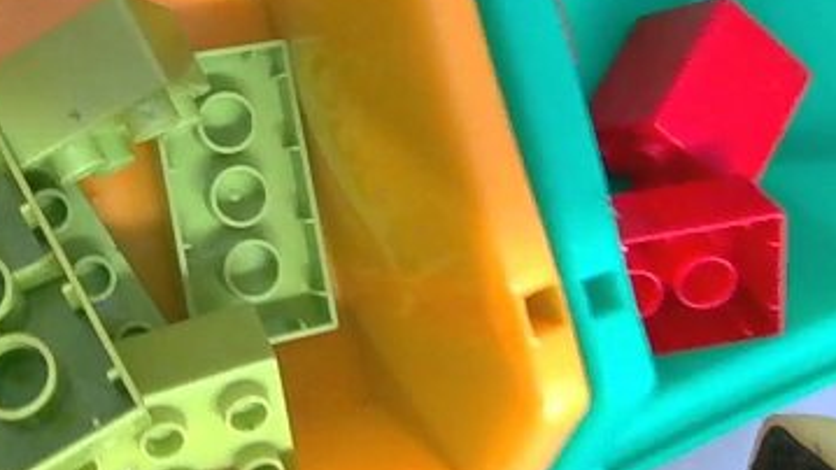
[request] If columns are counted from the image's left edge, is the red lego near (702, 240)'s column number minus the small lime green lego near (241, 189)'s negative or positive?
[reply] Positive.
[request] Sharing only one half of the picture, left or right, which half would mostly show the small lime green lego near (241, 189)?
[reply] Left.
[request] If a wipe transition reveals the image starting from the left edge, is the gripper revealed before or after the red lego near (702, 240)?
[reply] Before.
